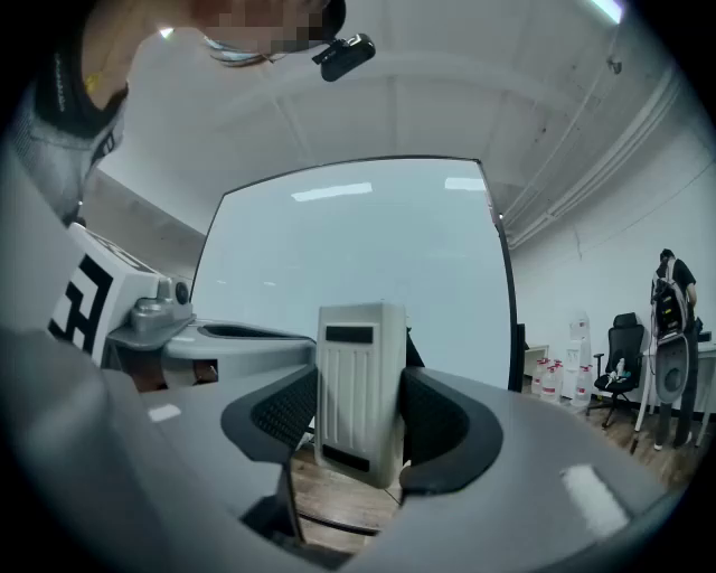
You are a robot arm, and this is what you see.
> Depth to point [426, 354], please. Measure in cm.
40.3 cm.
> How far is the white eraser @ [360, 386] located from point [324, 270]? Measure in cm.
46.1 cm.
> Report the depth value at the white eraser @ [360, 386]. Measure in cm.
8.1 cm.
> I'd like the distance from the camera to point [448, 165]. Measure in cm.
52.5 cm.
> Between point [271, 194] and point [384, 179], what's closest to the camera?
Point [384, 179].
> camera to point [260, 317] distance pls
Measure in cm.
54.1 cm.
